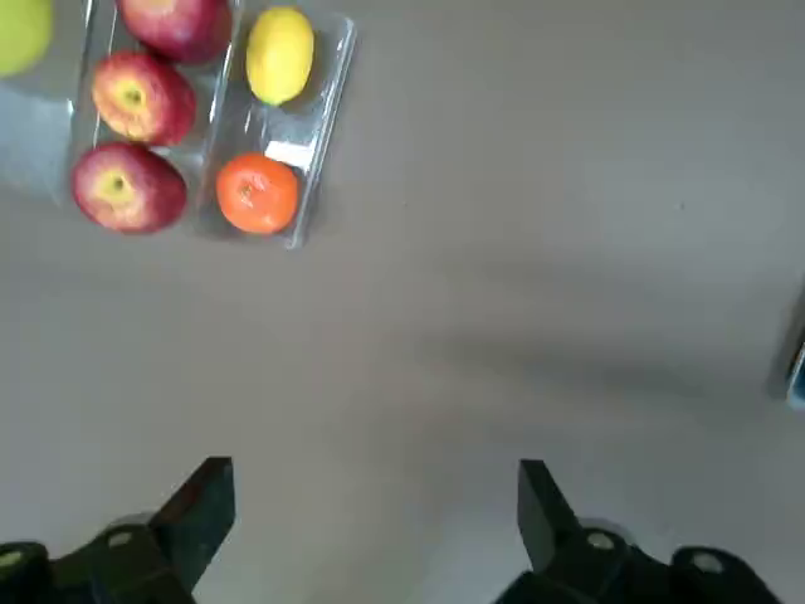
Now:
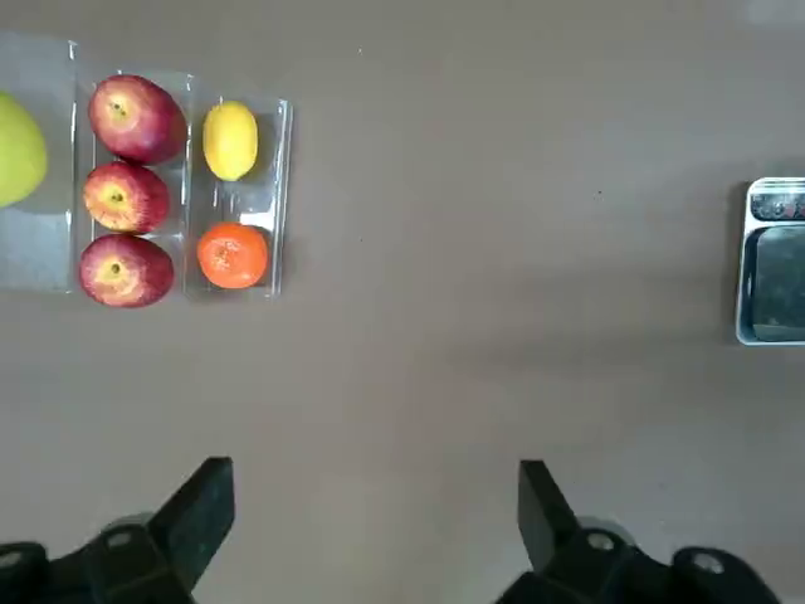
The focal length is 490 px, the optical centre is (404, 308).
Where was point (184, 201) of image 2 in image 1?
[212, 118]
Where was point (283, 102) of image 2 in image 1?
[349, 22]
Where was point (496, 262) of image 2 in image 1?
[552, 259]
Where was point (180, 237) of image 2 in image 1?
[200, 159]
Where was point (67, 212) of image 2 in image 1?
[69, 100]
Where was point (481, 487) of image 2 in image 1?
[478, 496]
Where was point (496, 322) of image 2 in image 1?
[536, 326]
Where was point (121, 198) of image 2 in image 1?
[138, 98]
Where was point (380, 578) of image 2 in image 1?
[351, 568]
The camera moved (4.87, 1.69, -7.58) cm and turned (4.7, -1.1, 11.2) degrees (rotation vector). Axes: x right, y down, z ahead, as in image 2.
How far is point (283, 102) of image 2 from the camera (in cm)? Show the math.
Same point in image 1: (349, 22)
Lens distortion: small
Without the rotation = (349, 22) rotated by (-4.7, 1.1, -11.2) degrees = (312, 88)
Disparity in x = 312 - 283 = 29 px
Pixels from centre = 312 - 404 = -92 px
Depth = (focal length * move right - pixels from centre * move ahead) / disparity = (490 * 4.87 - (-92) * (-7.58)) / 29 = (2386.3 - 697.36) / 29 = 1688.94 / 29 = 58.2 cm
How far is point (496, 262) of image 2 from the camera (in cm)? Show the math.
Same point in image 1: (552, 259)
Lens distortion: small
Without the rotation = (552, 259) rotated by (-4.7, 1.1, -11.2) degrees = (553, 270)
Disparity in x = 553 - 496 = 57 px
Pixels from centre = 553 - 404 = 149 px
Depth = (focal length * move right - pixels from centre * move ahead) / disparity = (490 * 4.87 - 149 * (-7.58)) / 57 = (2386.3 - (-1129.42)) / 57 = 3515.72 / 57 = 61.7 cm
